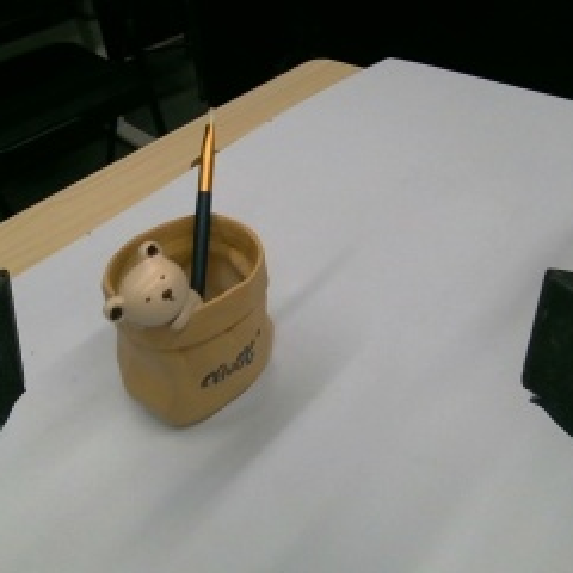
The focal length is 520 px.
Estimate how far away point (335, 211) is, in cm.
38.3
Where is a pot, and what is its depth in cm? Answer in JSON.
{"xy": [192, 347], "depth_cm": 23.0}
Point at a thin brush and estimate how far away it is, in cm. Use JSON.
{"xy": [204, 204], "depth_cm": 25.6}
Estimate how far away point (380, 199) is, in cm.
38.9
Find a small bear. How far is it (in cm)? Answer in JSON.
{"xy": [149, 290], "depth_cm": 20.0}
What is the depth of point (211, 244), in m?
0.27
